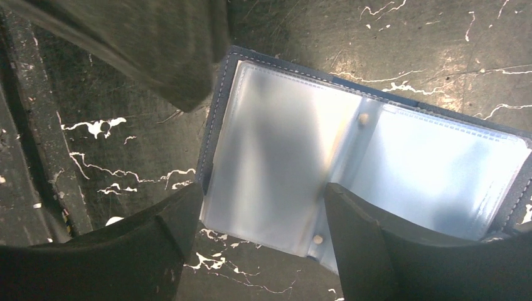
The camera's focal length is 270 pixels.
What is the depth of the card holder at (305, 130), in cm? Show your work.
Real size ≈ 16.1 cm
Edge pixels: (205, 135), (492, 221)
Size in the image = √((492 - 205)² + (221 - 135)²) = 300 px
Distance = focal length · real size / size in the image = 270 · 16.1 / 300 = 14.5 cm
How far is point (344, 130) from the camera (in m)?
0.140
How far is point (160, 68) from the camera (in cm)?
6.7
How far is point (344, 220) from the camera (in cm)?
11.1
